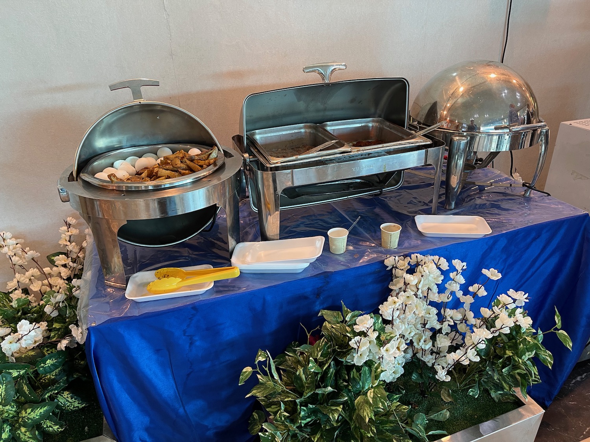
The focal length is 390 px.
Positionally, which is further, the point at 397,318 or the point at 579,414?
the point at 579,414

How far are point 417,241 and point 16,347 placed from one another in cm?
127

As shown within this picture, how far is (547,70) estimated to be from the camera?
2225mm

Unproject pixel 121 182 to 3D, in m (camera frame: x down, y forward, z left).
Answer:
(-0.10, 1.03, 0.46)

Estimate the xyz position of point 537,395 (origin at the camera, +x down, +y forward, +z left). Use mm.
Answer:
(711, 1592, -983)

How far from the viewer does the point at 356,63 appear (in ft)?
6.02

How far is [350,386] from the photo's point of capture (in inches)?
43.0

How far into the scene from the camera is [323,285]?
1.17 m

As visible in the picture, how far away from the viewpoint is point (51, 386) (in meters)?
1.25

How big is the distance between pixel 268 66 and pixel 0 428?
154cm

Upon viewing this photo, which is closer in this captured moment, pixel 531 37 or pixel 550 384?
pixel 550 384

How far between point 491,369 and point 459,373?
0.13m

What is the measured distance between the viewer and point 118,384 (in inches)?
41.4

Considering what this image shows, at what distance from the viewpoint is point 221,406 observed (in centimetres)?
121

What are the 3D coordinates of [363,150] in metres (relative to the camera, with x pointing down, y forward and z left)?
(-0.22, 1.24, -0.22)

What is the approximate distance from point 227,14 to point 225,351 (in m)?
1.27

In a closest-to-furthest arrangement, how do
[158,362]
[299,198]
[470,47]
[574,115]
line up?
[158,362] < [299,198] < [470,47] < [574,115]

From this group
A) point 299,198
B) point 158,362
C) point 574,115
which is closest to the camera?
point 158,362

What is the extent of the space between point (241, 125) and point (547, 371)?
1.52 meters

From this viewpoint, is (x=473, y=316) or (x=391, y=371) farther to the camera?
(x=473, y=316)

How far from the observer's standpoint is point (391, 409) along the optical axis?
111 centimetres

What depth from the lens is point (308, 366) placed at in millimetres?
1059

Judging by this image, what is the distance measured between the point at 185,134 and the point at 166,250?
41 cm
